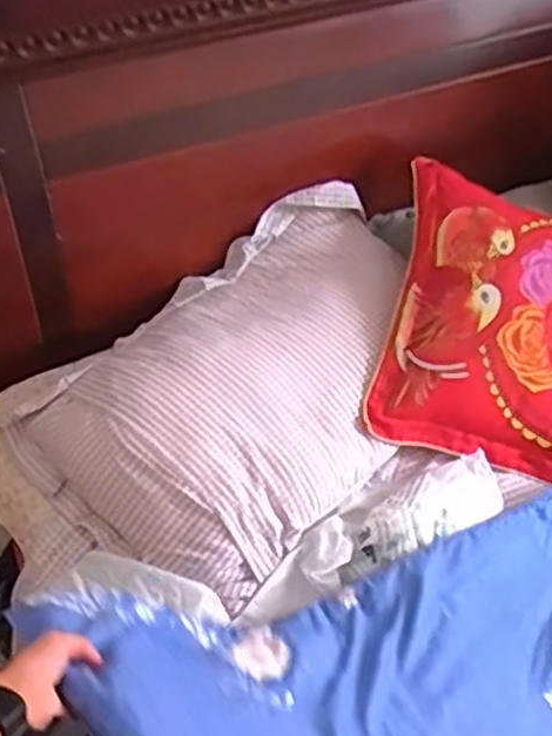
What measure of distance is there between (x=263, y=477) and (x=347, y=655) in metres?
0.24

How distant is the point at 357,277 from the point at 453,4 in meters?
0.44

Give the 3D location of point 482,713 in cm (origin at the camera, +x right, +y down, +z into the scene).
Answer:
(23.2, 38.9, 90.6)

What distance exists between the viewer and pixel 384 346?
1.16 metres

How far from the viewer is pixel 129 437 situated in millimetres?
1032

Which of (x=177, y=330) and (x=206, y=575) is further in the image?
(x=177, y=330)

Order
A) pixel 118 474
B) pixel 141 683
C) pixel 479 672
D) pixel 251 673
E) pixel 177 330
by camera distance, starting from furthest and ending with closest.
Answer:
pixel 177 330
pixel 118 474
pixel 479 672
pixel 251 673
pixel 141 683

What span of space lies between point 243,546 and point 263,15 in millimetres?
710

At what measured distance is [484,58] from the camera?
1339 millimetres

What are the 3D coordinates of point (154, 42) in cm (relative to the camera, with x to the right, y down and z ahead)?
(-15.9, -42.3, 105.4)

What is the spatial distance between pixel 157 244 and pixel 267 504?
443mm

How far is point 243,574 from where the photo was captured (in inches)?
40.16

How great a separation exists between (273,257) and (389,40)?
0.36m

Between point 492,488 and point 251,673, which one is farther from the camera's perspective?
point 492,488

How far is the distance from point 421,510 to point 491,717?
27.6 cm

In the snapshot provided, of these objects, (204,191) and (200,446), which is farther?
(204,191)

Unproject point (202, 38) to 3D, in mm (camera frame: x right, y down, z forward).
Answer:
(-99, -439, 1083)

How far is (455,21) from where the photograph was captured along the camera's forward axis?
1273 mm

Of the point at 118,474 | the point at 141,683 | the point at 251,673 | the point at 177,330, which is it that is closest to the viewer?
the point at 141,683

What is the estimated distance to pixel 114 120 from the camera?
108.6 cm

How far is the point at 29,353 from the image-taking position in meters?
1.26

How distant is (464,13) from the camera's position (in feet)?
4.17

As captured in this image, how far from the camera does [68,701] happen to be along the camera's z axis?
0.62 m
